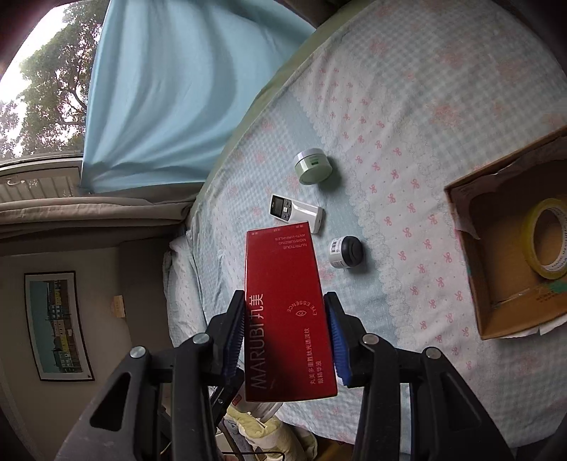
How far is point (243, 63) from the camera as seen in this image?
614 millimetres

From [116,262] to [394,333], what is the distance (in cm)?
162.1

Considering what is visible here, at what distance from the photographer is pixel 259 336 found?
9.8cm

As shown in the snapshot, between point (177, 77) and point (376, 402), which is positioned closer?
point (376, 402)

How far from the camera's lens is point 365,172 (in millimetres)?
351

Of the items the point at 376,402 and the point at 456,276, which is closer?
the point at 376,402

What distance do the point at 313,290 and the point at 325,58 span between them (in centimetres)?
51.8

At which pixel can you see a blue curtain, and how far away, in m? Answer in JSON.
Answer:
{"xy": [170, 89], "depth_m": 0.608}

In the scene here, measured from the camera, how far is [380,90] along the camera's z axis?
0.29 m

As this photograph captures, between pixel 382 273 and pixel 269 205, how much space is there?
1.126ft

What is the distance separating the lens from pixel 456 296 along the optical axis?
240 millimetres

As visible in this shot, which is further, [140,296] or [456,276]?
[140,296]

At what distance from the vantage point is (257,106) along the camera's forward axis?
57.9cm

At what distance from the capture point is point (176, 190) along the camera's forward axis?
1.15m

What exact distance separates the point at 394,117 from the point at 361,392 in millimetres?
532

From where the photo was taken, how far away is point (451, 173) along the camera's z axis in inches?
9.17

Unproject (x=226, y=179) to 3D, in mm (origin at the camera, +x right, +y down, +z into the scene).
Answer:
(-207, -224, 741)

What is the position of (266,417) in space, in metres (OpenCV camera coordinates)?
(-0.018, 0.176, 0.166)

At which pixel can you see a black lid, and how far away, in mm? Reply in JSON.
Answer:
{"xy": [346, 253], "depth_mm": 349}

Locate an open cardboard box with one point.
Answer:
(496, 319)

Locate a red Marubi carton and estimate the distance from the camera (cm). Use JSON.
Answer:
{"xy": [285, 312], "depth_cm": 10.3}
